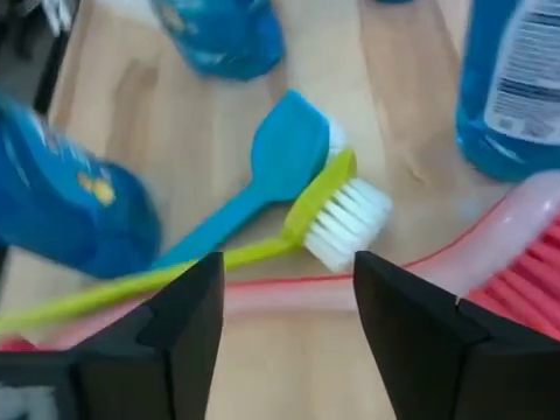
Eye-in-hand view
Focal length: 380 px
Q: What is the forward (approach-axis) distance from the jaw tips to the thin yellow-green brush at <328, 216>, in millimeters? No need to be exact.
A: 34 mm.
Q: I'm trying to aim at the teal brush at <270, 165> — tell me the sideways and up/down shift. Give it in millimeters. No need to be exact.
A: Left 7 mm; up 14 mm.
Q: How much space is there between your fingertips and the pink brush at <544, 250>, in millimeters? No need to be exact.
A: 87 mm.
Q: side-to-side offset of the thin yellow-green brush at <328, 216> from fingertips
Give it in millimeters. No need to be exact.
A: Right 13 mm.
